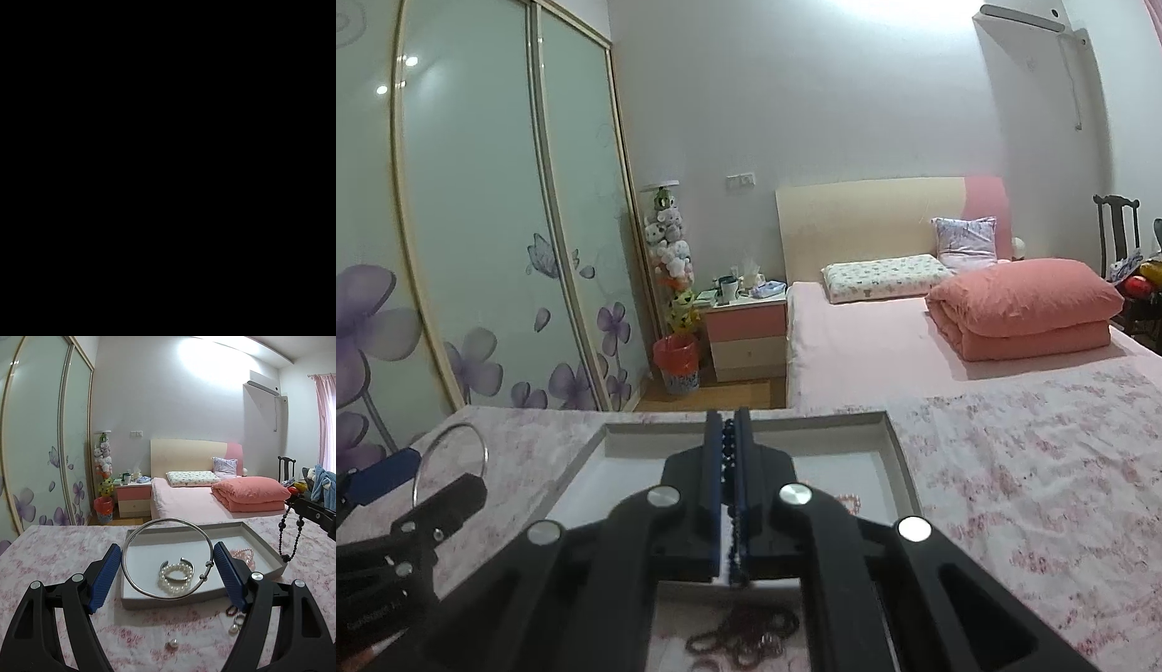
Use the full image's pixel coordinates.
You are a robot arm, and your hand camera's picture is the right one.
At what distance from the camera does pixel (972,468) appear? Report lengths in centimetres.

31.7 cm.

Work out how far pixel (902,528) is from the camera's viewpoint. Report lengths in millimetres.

68 mm.

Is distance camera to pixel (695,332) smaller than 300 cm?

Yes.

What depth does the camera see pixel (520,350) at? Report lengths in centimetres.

124.9 cm.

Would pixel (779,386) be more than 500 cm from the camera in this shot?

No.

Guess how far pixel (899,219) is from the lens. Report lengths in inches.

81.5 in.

